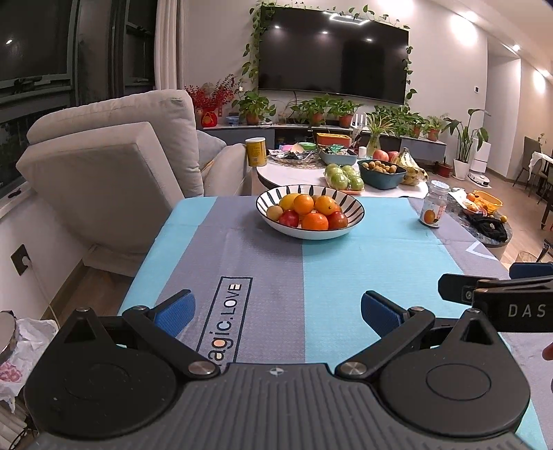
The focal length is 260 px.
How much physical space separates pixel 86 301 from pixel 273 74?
7.903ft

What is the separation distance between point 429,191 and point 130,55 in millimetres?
2208

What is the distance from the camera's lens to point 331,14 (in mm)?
1886

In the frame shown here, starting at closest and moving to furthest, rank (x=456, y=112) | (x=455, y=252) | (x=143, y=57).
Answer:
(x=455, y=252)
(x=143, y=57)
(x=456, y=112)

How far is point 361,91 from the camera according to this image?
2.334 meters

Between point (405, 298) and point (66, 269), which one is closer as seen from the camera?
point (405, 298)

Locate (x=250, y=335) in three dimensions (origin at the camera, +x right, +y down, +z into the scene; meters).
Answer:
(-0.025, 0.100, 0.238)

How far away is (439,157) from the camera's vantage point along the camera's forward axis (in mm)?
2587

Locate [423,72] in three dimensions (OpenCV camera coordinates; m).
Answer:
(1.717, -1.850, 2.237)

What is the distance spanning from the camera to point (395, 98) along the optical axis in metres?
2.375

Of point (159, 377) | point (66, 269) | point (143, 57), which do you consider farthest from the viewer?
point (143, 57)

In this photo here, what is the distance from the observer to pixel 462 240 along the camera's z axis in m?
0.400

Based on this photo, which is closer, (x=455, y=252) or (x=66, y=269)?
(x=455, y=252)

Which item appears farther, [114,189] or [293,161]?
[293,161]

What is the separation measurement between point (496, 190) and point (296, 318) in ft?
12.307

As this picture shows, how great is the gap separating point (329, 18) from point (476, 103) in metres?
2.310

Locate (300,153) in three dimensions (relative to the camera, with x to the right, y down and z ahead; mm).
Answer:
(117, -383, 1229)

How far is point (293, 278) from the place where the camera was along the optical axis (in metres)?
0.315

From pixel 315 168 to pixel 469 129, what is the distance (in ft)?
9.536

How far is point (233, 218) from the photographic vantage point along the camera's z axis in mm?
445

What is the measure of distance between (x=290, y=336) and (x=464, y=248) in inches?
14.22

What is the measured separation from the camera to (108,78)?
4.149 ft

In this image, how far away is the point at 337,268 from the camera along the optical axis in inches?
13.16
